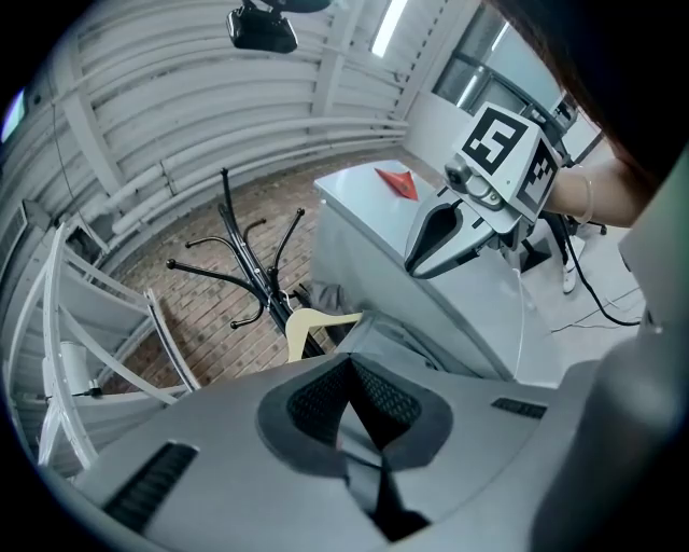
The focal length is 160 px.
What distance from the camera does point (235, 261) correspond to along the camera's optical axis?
0.869 meters

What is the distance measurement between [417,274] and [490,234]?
87 millimetres

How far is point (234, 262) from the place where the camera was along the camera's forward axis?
865 millimetres

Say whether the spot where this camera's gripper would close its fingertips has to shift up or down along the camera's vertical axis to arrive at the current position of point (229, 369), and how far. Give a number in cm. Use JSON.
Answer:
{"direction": "down", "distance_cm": 41.1}

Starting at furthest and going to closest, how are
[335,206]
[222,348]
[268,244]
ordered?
[268,244] → [222,348] → [335,206]

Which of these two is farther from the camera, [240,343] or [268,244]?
[268,244]

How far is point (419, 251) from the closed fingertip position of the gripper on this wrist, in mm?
148

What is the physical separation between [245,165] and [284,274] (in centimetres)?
94.3

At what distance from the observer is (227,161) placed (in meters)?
0.871

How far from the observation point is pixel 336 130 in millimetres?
1415

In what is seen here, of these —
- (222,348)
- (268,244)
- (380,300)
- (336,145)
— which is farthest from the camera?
(336,145)

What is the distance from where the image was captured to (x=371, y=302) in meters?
0.609

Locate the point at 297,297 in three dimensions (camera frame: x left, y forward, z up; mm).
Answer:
(147, 477, -67)

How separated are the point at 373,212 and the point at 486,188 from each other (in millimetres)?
314

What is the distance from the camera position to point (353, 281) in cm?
61.7

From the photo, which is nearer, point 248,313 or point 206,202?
point 248,313

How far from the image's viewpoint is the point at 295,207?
1175 mm

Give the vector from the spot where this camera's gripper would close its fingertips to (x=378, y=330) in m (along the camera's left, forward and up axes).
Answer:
(-0.069, 0.264, -0.080)

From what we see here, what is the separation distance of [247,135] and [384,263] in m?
1.289

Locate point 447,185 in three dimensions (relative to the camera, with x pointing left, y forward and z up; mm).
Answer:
(-124, 166, 109)

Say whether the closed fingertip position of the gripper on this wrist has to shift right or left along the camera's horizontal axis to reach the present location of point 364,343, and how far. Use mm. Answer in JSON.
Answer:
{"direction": "right", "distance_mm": 33}

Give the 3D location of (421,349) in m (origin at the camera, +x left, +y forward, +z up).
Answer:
(-0.197, 0.382, -0.197)

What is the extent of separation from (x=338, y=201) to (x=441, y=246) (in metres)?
0.326

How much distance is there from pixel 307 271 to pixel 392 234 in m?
0.680

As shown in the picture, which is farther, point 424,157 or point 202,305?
point 424,157

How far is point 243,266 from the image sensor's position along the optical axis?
0.403 m

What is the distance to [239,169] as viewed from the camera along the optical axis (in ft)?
3.211
